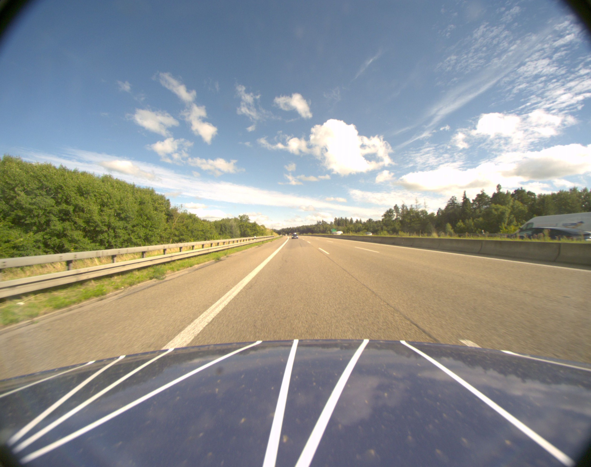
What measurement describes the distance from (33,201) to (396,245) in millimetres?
34698

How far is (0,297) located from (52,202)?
953 inches

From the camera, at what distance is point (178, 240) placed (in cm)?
4067

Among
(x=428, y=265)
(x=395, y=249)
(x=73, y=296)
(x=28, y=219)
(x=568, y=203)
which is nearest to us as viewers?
(x=73, y=296)

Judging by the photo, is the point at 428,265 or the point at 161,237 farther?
the point at 161,237

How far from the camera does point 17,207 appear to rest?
18.0m

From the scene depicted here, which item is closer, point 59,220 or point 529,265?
point 529,265

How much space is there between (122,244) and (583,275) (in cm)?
3386

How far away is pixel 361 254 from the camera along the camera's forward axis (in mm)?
14158

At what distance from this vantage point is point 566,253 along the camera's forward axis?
8.26 metres

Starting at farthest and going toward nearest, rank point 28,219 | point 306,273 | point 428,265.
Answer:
point 28,219, point 428,265, point 306,273

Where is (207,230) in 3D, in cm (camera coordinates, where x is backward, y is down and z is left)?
(-4473, -108, 1920)

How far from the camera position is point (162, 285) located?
732 cm

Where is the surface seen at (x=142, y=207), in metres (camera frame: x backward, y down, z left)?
(-25.98, -3.58, 19.33)

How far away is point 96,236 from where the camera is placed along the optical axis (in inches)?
857

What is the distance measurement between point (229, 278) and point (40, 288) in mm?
4552

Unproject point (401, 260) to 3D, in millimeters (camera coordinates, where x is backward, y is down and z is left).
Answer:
(-11146, 1295, -5636)

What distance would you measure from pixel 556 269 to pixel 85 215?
33.4 m

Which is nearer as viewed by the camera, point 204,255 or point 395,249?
point 204,255

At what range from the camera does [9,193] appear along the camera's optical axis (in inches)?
717

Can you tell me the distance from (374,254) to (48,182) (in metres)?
30.1

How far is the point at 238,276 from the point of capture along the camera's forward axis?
8375 mm

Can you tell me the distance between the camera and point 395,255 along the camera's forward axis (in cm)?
1313
